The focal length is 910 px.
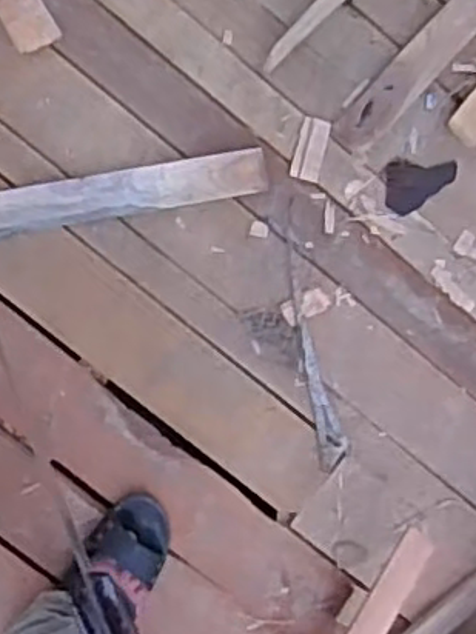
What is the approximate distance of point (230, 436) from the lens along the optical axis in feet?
4.10

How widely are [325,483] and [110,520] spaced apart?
29.8 centimetres

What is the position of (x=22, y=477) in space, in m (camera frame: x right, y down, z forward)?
(-0.282, 0.209, 1.202)

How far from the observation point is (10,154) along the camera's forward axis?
46.19 inches

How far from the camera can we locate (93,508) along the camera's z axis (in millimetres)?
1197

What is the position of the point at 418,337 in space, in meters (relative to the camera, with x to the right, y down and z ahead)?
(0.254, 0.029, 1.302)

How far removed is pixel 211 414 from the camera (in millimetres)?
1245

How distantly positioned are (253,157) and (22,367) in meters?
0.41

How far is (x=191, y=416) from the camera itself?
124.5 centimetres

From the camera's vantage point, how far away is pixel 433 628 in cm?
128.1

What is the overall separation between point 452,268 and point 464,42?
320 millimetres

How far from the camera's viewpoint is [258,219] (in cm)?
123.1

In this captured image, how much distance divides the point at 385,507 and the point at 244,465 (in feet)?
0.69

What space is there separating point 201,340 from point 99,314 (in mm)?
141

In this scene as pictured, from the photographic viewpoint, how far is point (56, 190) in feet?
3.83

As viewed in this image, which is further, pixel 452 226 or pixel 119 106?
pixel 452 226

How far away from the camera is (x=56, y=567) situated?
3.977 ft

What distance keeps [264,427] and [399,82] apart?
0.51 meters

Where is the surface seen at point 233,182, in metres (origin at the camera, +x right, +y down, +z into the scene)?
(-0.006, -0.179, 1.203)
